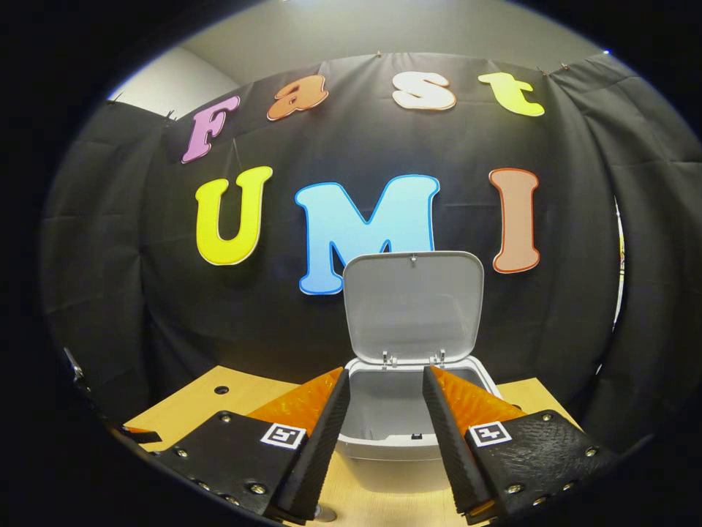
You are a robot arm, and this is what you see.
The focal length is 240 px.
Work out which of pixel column 209, row 172 and pixel column 474, row 193 is closer to the camera.
Answer:
Pixel column 474, row 193
How far off is pixel column 359, row 251 from whoever took this picture? A rough figure will do.
Answer:
Roughly 21 in
How much distance separates the camera from pixel column 445, row 143? A rough figure will do.
Answer:
Roughly 19 in
Quick one: depth of pixel column 377, row 375? A rough figure will do.
Answer:
Roughly 13 in
whats closer to the camera pixel column 385, row 275 or pixel column 220, row 123
Answer:
Pixel column 385, row 275
How much distance lies between pixel column 209, row 172 and pixel column 359, row 251, point to point? A rough figure will do.
Answer:
Roughly 24 in
